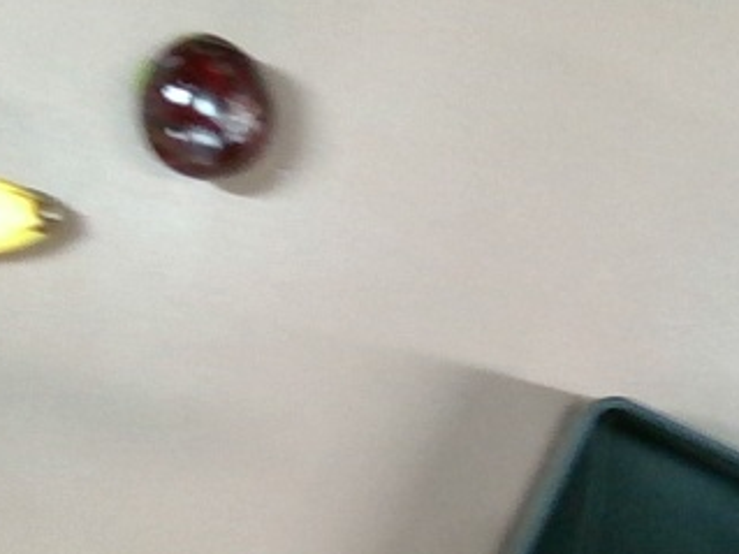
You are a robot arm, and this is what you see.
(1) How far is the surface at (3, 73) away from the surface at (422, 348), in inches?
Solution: It's about 9.6 in.
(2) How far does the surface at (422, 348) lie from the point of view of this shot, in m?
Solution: Approximately 0.429 m.
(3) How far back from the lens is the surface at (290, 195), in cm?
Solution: About 43.8 cm from the camera.
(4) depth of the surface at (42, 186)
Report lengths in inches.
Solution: Approximately 17.9 in.
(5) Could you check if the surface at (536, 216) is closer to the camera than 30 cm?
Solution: no
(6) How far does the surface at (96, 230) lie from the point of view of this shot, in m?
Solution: It's roughly 0.450 m from the lens.
